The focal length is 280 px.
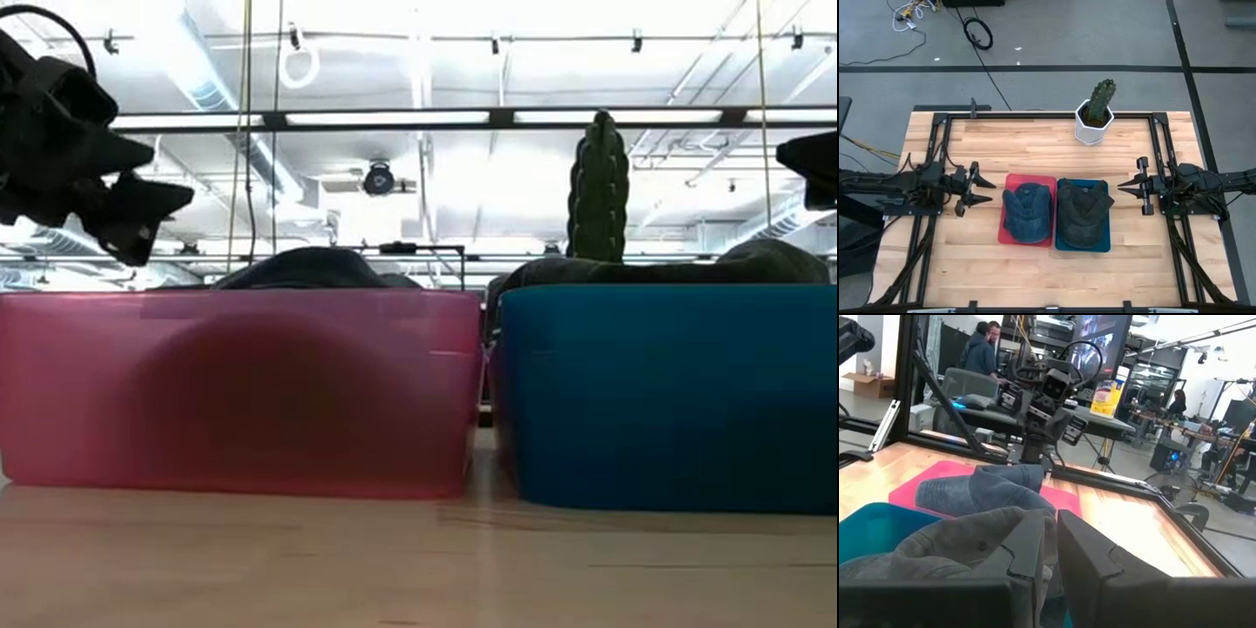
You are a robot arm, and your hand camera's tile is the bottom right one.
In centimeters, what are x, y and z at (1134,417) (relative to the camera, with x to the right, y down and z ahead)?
(148.1, -92.2, 496.7)

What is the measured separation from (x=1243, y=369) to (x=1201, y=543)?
190.04 inches

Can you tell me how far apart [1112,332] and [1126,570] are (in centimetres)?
114.6

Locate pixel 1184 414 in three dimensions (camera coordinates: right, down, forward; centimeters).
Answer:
(219.7, -91.8, 468.4)

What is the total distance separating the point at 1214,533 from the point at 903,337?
3.21 meters

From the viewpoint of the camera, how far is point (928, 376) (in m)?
0.68

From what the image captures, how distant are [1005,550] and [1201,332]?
5.40 m

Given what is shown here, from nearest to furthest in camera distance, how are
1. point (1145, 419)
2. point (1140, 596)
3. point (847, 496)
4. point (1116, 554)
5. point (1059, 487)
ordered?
point (1140, 596) → point (1116, 554) → point (847, 496) → point (1059, 487) → point (1145, 419)

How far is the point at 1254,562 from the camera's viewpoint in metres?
2.55

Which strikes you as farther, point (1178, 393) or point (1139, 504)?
point (1178, 393)

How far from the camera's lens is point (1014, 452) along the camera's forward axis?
2.515ft

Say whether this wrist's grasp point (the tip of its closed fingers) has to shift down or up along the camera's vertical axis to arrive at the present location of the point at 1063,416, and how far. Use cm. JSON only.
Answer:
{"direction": "up", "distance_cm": 12.6}

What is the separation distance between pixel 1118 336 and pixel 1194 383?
4272mm

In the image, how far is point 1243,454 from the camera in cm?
393.1

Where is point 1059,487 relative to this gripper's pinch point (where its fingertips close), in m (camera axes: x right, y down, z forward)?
(0.025, 0.021, 0.601)

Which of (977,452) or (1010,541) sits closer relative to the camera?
(1010,541)

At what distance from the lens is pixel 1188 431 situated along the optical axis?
416.9cm

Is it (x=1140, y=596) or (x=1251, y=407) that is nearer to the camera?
(x=1140, y=596)

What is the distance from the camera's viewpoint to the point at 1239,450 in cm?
392.0

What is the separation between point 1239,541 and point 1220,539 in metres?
0.23

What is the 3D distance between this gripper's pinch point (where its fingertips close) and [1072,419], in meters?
0.48

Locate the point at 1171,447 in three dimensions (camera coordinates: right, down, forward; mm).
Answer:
(1723, -334, 4056)

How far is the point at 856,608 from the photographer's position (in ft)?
0.11

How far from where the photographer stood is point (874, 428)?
28.31 inches

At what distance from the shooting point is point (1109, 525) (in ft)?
1.89

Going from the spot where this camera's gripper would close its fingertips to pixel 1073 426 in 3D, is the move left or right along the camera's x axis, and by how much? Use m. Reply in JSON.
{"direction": "right", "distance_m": 0.049}

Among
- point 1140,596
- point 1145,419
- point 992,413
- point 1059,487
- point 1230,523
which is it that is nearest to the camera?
point 1140,596
